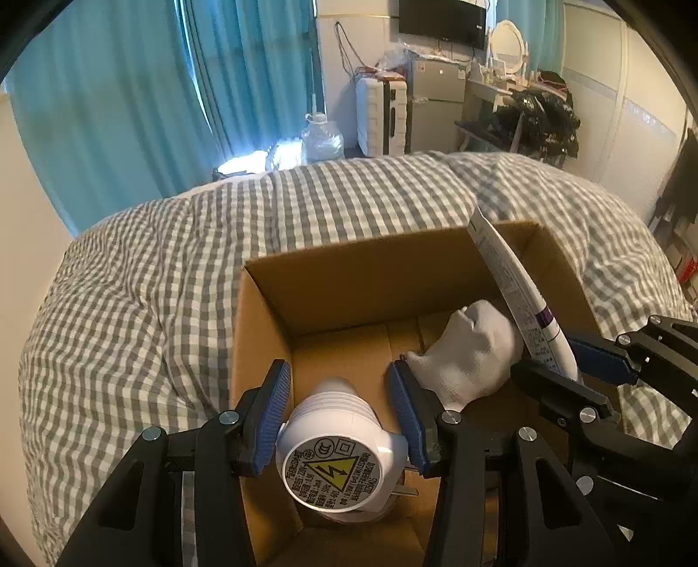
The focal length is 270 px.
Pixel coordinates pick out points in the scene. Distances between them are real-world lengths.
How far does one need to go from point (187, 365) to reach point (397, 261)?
203 millimetres

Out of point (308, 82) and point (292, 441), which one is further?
point (308, 82)

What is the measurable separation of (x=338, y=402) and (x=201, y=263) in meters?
0.269

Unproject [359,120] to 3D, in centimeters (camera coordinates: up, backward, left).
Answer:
(129.7, -164.8, -15.1)

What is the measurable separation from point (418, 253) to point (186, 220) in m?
0.358

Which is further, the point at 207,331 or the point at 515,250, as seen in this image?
the point at 207,331

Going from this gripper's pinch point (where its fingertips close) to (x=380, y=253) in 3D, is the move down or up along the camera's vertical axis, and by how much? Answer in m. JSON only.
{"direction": "up", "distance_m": 0.063}

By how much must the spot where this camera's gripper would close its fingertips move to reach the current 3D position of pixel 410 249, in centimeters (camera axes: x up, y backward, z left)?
(6.6, -3.4, -4.6)

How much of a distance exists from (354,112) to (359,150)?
0.325m

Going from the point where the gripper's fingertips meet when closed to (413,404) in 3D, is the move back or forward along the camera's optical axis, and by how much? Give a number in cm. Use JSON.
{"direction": "back", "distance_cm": 4.4}

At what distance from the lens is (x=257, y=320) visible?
0.168 meters

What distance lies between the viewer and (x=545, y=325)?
0.087 meters

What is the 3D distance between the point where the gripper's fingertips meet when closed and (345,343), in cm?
10.7

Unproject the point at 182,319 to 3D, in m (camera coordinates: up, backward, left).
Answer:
(-0.021, -0.243, 0.161)

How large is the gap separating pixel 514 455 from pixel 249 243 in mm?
307

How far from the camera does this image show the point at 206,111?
4.879ft

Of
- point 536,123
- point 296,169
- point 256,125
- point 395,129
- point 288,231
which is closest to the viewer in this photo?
point 288,231

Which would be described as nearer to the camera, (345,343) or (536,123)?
(345,343)

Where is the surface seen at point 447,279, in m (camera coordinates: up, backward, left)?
(0.014, -0.192, -0.083)

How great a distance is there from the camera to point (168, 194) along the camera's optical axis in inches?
44.04

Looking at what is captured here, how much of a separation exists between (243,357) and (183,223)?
0.320 meters

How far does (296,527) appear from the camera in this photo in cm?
13.8

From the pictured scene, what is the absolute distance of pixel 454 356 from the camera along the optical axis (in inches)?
6.69

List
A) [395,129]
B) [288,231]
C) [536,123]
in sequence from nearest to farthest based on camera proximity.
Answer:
[288,231]
[536,123]
[395,129]

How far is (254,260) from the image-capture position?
16.2 centimetres

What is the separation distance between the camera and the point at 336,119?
176.8 centimetres

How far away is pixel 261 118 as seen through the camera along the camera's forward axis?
66.15 inches
